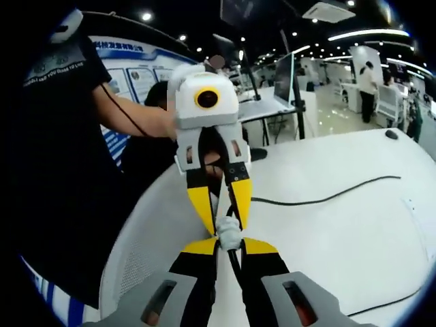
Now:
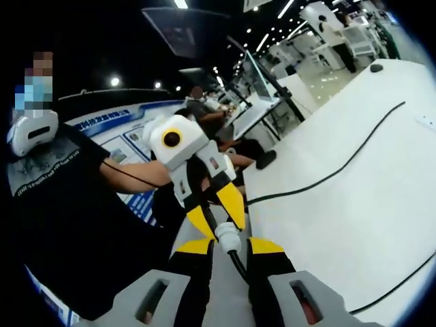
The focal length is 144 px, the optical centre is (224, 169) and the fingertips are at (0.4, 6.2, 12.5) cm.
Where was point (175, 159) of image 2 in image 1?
[194, 120]
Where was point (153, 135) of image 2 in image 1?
[188, 85]
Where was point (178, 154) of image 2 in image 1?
[201, 117]
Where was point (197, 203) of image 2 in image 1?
[205, 183]
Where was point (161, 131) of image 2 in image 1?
[199, 85]
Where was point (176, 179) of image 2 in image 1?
[183, 141]
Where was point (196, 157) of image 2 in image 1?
[215, 130]
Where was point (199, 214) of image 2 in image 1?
[204, 197]
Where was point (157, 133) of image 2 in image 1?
[194, 85]
